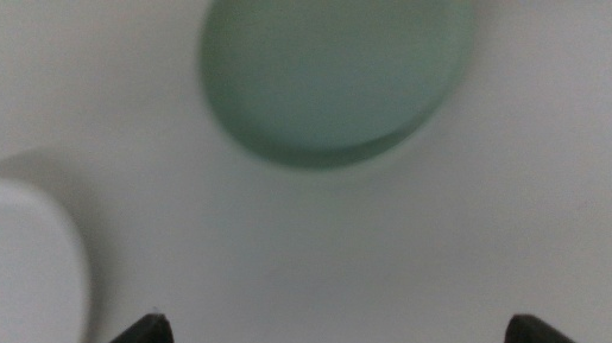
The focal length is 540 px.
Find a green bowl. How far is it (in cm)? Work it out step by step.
Location: (338, 76)
Edges: (201, 84), (456, 84)
Apparent size = 456 − 201 = 255 px
Actual size ≈ 17.7 cm
Depth = focal length × actual size ÷ apparent size = 540 × 17.7 ÷ 255 = 37.5 cm
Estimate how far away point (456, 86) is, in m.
0.350
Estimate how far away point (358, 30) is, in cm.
37.4
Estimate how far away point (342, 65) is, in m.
0.370
